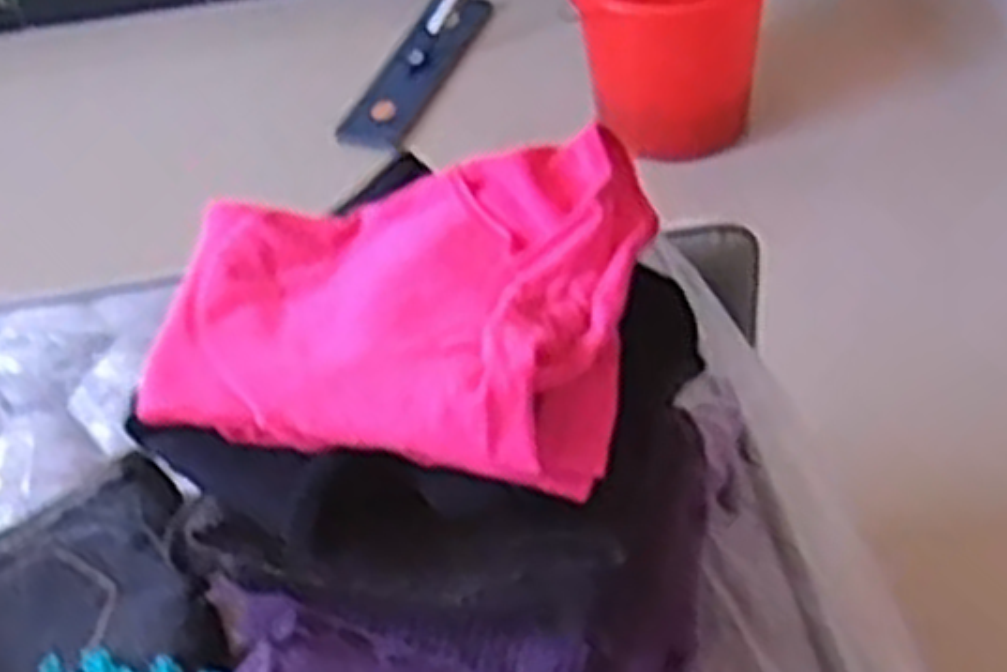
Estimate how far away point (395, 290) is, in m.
0.67
